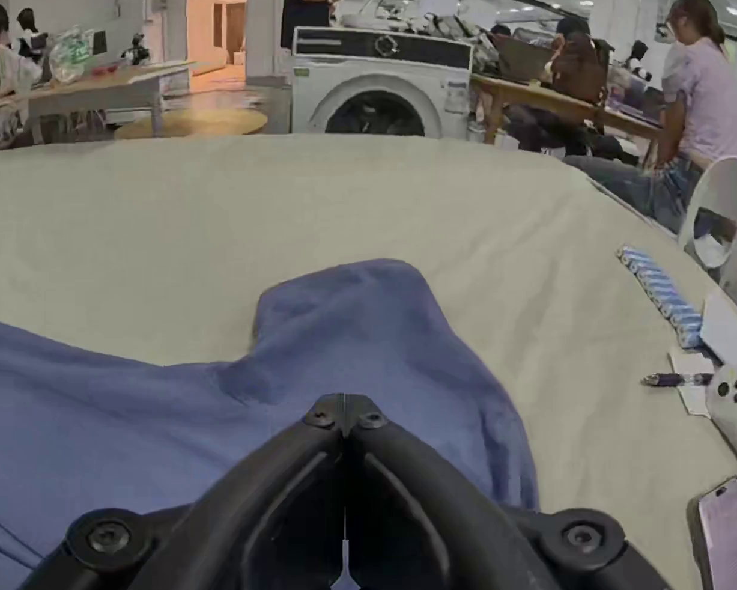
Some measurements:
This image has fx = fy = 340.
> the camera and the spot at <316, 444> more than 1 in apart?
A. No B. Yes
B
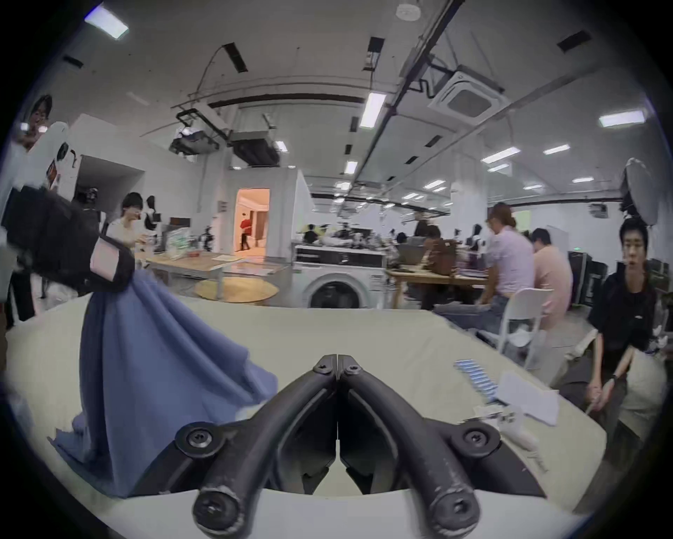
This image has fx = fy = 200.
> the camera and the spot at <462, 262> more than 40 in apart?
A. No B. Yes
B
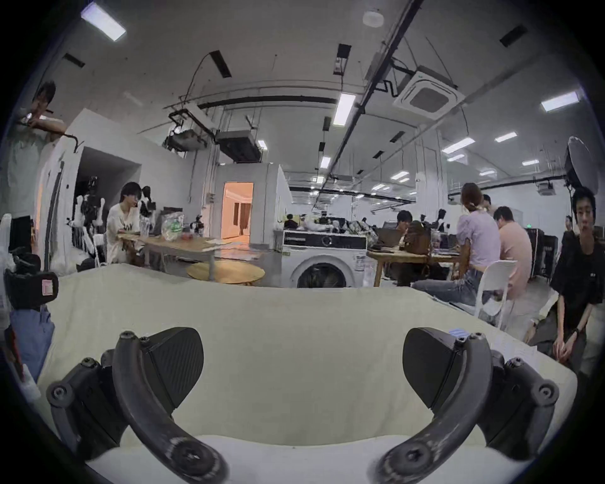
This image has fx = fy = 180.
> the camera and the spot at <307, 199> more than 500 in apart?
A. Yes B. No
B
